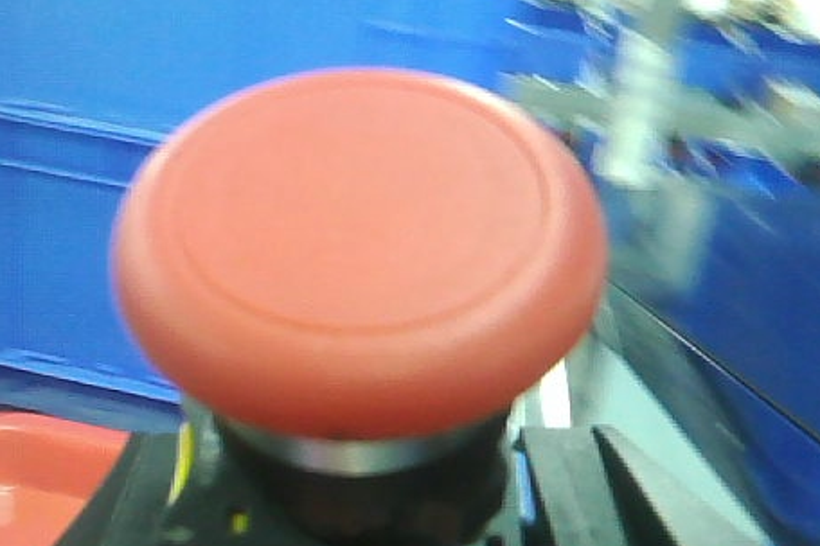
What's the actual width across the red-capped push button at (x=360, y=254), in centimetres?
4.4cm
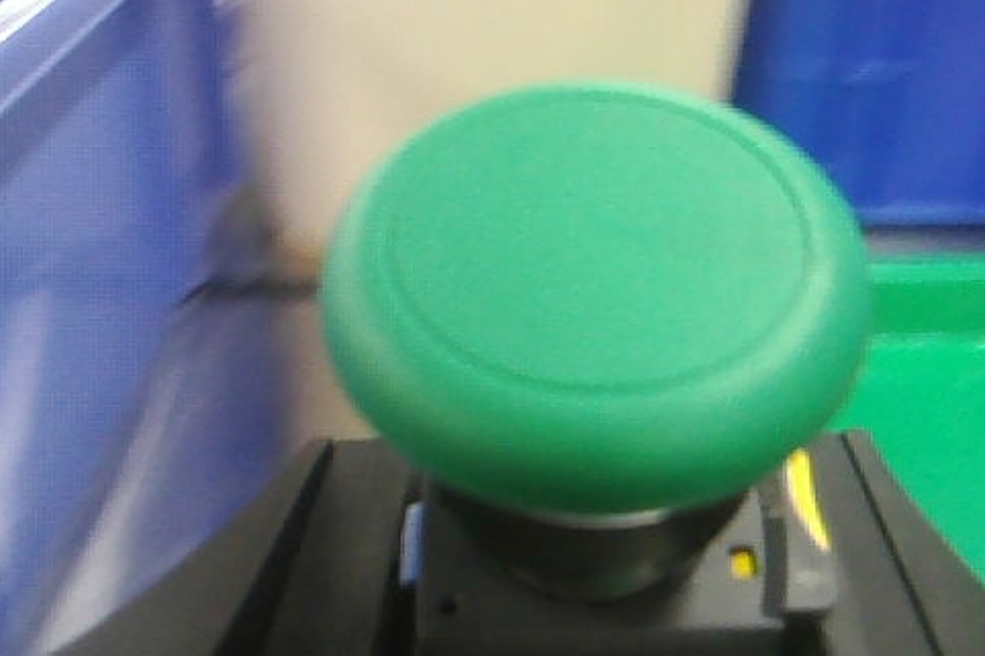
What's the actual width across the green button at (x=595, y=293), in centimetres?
3.9cm
